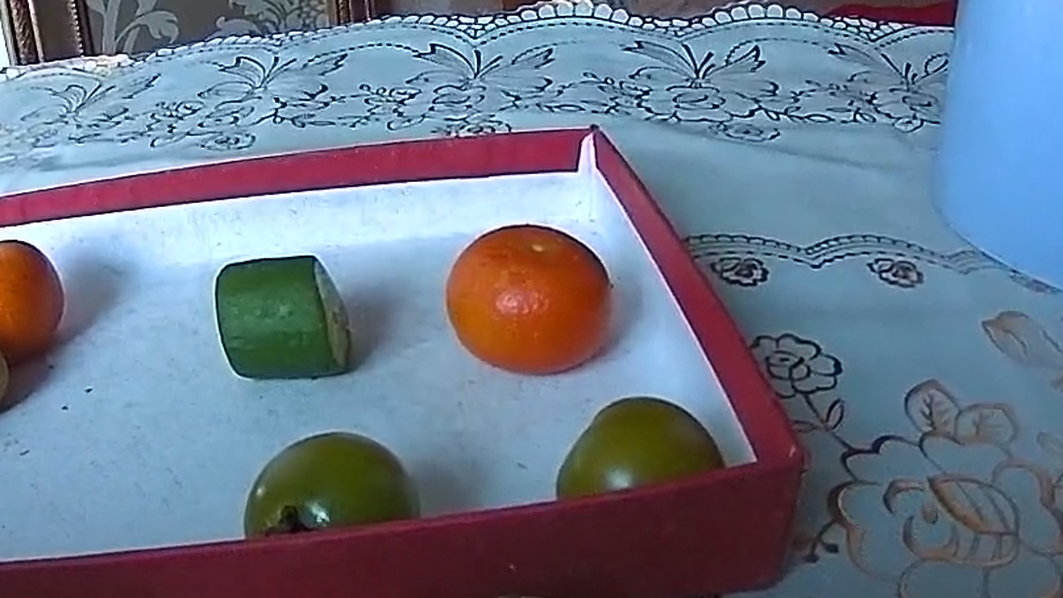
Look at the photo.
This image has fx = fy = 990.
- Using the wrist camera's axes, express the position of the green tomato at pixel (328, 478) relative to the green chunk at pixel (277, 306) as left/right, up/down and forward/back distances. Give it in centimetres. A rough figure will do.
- 2 centimetres to the right, then 4 centimetres down, then 7 centimetres back
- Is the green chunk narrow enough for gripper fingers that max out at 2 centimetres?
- nope
